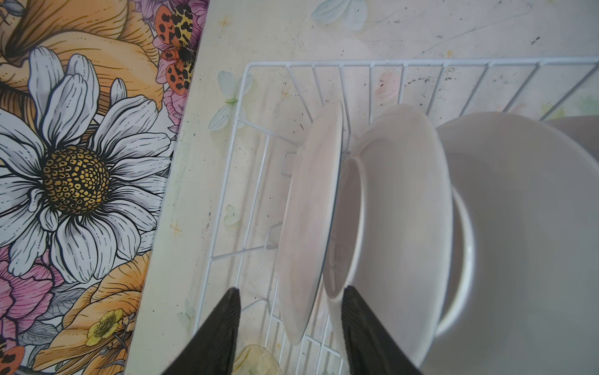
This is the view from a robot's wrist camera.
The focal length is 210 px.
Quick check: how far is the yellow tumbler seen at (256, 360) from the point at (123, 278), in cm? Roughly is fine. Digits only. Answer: 31
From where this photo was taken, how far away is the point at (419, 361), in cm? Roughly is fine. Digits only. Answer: 9
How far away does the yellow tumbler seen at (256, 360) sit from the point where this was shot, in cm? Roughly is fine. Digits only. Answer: 32
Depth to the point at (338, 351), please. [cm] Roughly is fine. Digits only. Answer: 27
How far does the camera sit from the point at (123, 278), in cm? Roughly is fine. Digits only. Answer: 43
